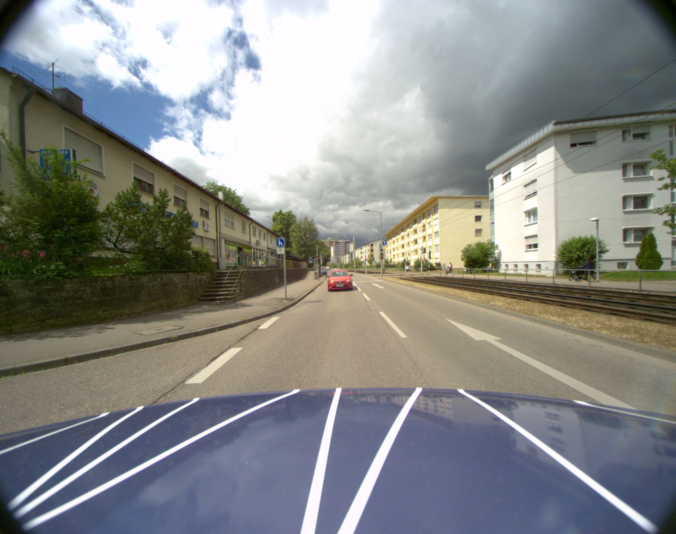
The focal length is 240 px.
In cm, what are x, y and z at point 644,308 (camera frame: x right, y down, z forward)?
(1060, 136, 825)

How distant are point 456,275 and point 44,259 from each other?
31.9 meters

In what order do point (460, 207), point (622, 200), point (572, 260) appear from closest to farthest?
point (572, 260)
point (622, 200)
point (460, 207)

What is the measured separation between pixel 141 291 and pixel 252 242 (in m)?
23.9

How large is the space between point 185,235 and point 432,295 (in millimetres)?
11187

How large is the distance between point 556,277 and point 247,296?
22959 millimetres

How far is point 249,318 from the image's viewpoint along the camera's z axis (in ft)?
25.6

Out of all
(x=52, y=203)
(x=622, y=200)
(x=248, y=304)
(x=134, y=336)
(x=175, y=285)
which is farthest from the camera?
(x=622, y=200)

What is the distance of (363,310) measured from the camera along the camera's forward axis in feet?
30.7

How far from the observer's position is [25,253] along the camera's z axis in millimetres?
5841

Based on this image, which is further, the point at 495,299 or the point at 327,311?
the point at 495,299

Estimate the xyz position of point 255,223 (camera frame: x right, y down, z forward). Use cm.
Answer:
(-1133, -620, 3219)

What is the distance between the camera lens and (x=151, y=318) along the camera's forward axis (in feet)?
25.3

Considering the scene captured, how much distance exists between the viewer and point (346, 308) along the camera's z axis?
32.8 feet

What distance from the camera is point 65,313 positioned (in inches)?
235

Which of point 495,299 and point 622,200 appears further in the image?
point 622,200

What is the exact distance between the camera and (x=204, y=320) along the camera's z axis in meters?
7.46

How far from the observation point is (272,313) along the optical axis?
885 cm

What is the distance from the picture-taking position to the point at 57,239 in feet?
19.9

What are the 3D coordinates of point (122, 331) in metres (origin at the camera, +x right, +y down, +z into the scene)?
(-5.57, 1.58, 6.09)

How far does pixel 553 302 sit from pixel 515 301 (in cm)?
124

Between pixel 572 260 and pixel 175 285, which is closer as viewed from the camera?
pixel 175 285

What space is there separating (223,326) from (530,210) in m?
28.8
